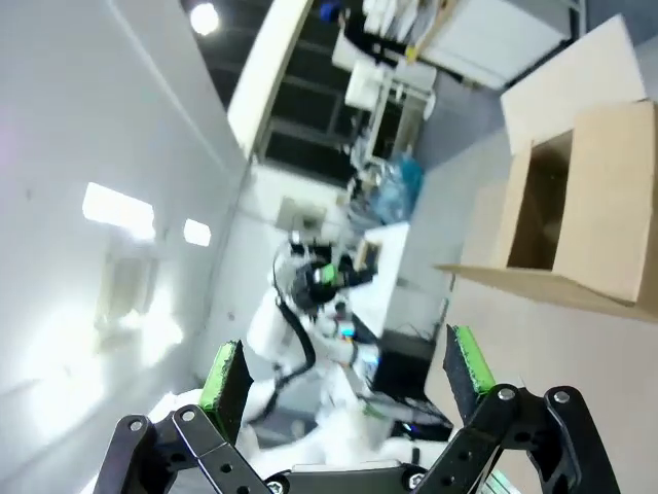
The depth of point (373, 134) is 188.8 inches.
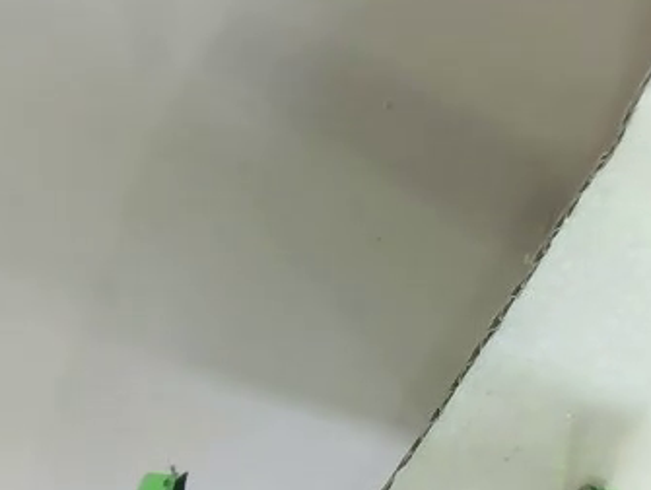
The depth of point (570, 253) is 4.2 inches.
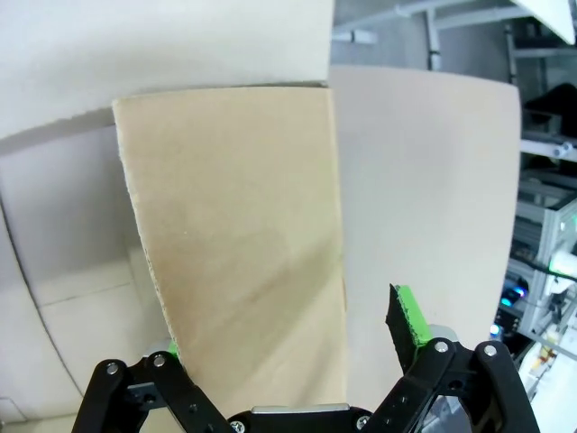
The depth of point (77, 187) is 8.0 inches.
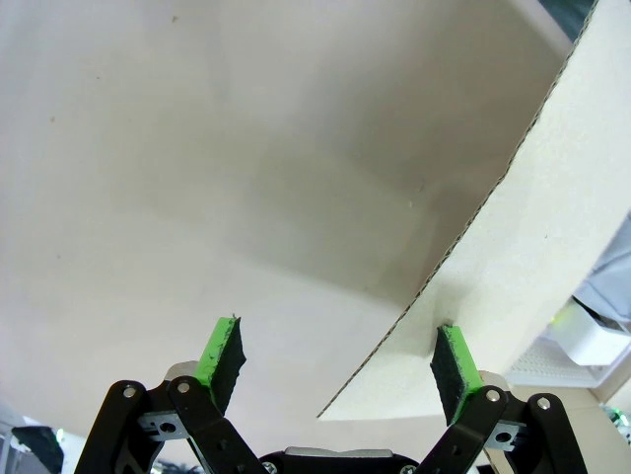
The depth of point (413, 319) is 5.1 inches.
